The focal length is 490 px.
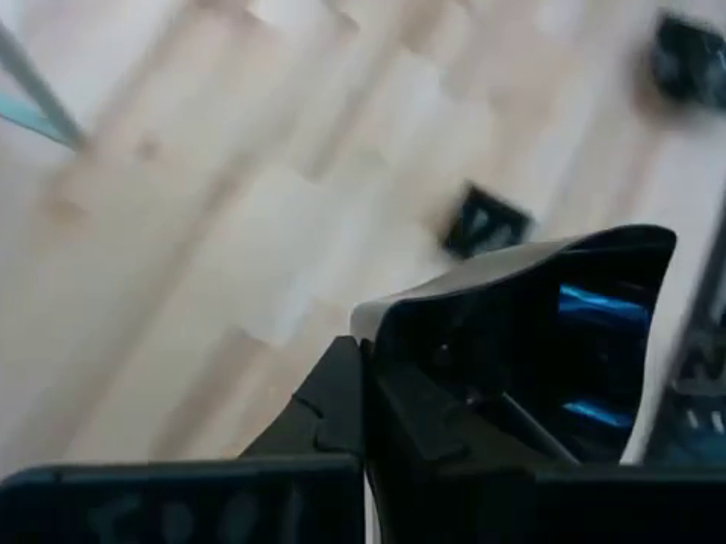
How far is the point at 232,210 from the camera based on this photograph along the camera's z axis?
371 millimetres

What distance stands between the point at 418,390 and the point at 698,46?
21.15 inches

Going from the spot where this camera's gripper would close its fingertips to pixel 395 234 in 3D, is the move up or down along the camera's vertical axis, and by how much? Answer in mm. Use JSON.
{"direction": "up", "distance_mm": 49}

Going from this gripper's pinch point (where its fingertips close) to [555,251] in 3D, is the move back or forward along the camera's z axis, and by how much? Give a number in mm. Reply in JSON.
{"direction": "forward", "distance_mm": 29}

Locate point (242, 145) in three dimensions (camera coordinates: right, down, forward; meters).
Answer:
(-0.097, -0.101, 0.385)

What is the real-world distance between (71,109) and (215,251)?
0.163m

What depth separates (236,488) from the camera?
0.035m

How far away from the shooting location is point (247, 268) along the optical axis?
0.362 m

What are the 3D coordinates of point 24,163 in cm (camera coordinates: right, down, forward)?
(-25.6, -8.2, 34.8)

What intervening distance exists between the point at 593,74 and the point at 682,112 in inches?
3.54

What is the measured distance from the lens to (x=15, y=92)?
359mm

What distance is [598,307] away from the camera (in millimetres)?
144

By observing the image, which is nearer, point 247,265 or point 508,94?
point 247,265

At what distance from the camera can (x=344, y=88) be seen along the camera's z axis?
41.5 cm

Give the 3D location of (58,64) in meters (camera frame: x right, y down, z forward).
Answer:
(-0.245, -0.167, 0.372)

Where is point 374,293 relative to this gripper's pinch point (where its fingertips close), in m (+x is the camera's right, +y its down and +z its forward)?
(0.007, -0.003, 0.267)

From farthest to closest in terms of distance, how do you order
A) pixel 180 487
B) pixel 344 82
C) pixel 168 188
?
pixel 344 82
pixel 168 188
pixel 180 487

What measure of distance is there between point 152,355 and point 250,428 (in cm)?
8.6

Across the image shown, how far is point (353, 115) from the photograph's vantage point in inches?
16.15

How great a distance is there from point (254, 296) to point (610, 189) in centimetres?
31.6

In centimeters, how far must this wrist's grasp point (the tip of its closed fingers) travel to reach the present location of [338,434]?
4.6

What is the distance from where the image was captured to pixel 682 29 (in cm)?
47.1

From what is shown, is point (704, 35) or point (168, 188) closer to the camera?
point (168, 188)

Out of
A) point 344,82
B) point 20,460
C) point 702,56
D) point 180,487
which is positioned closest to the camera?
point 180,487

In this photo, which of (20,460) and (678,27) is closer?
(20,460)

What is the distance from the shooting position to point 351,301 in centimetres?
37.2

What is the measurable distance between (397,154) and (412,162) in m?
0.014
